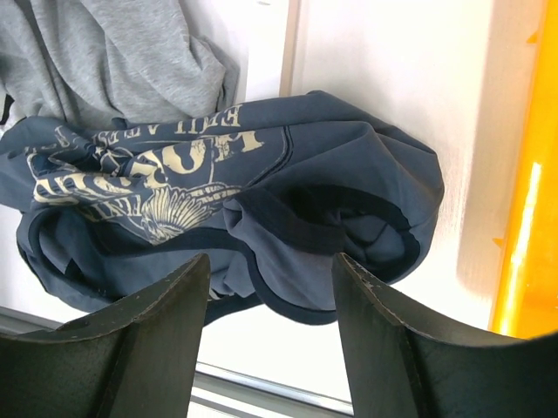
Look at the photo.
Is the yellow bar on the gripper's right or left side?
Right.
